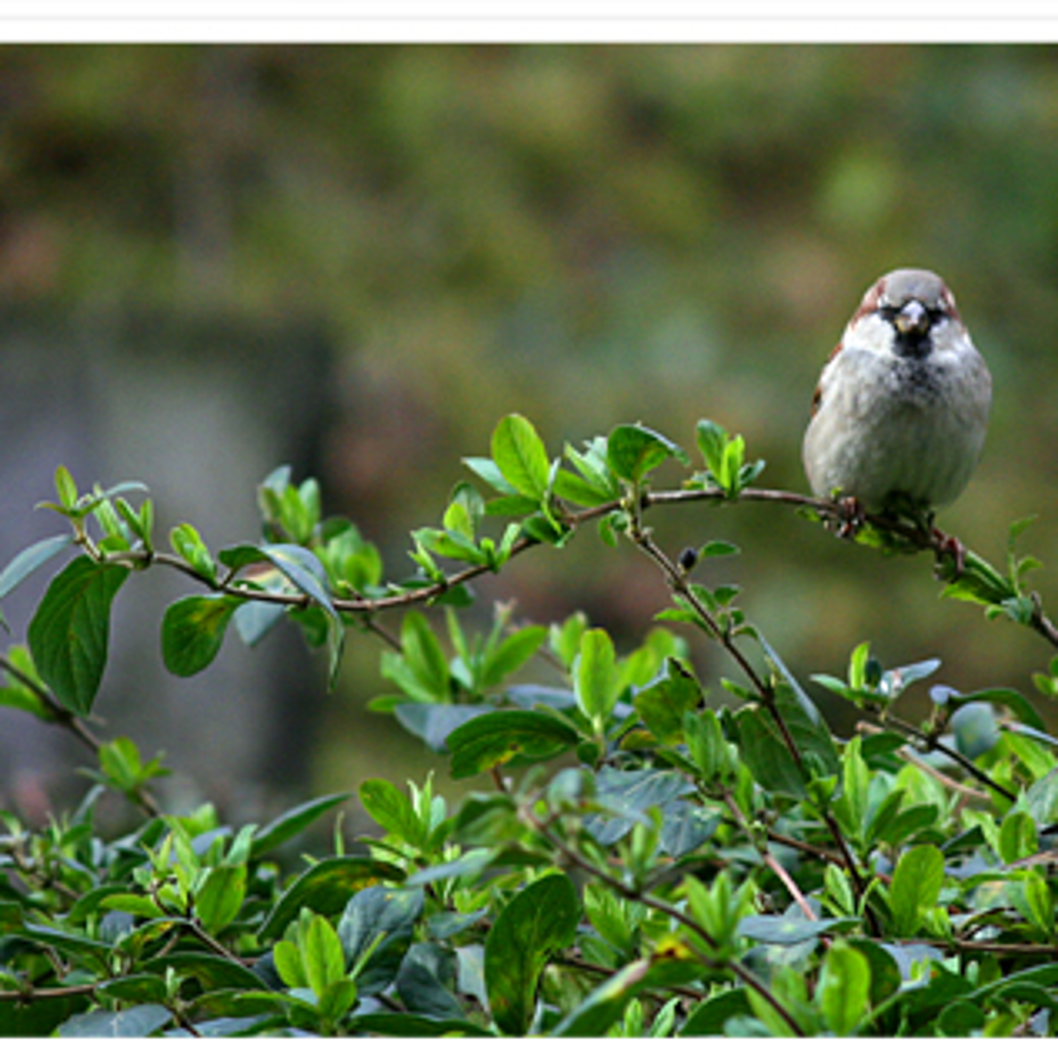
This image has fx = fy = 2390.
Figure out the length of the stem located at [759, 685]. I need it in inches. Leave out the unit.
Answer: 7
depth from camera for the stem located at [759, 685]
I need it in inches. Leave out the unit.
Answer: 34
